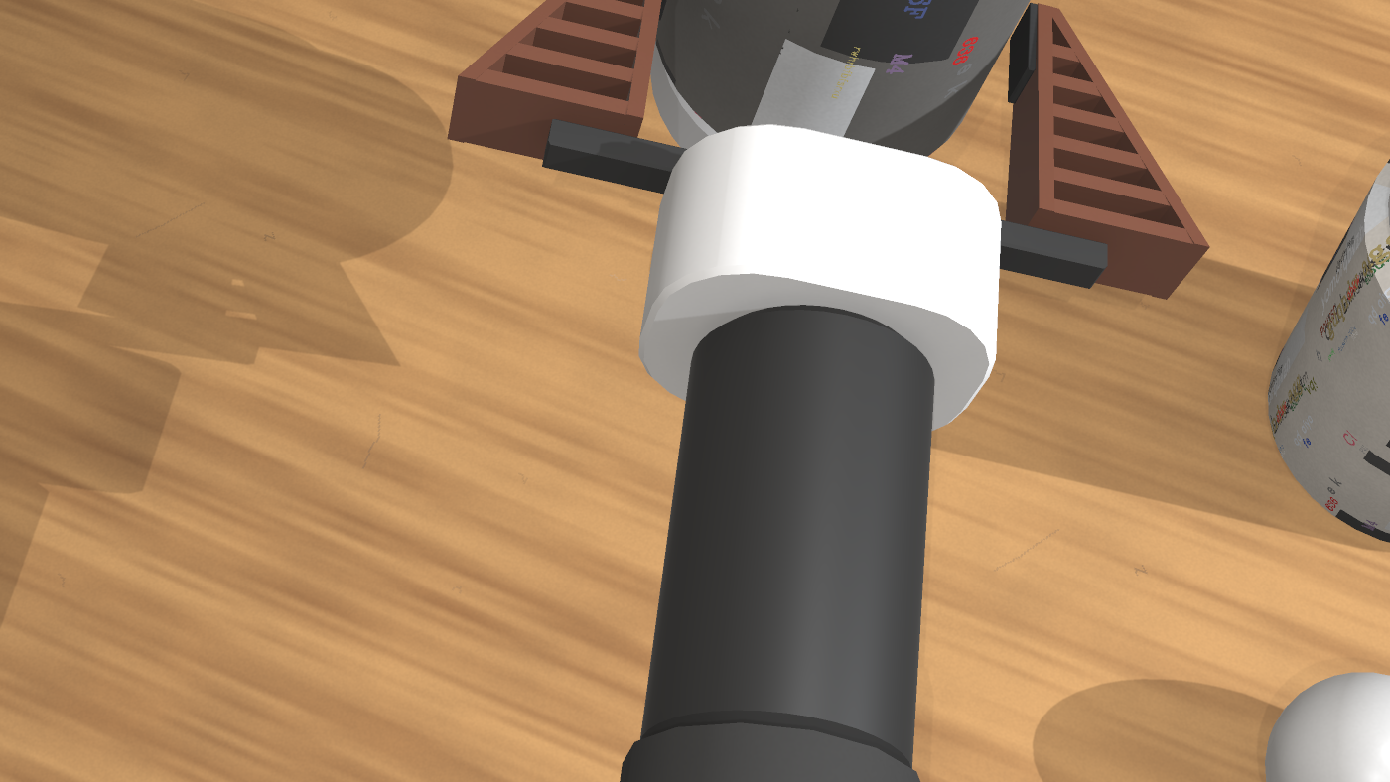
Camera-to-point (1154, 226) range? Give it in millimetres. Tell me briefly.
Somewhere near 364 mm.
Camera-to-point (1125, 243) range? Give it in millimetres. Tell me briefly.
Somewhere near 366 mm.
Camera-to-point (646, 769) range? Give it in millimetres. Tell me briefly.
Somewhere near 291 mm.
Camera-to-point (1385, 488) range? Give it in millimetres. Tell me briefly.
Somewhere near 445 mm.
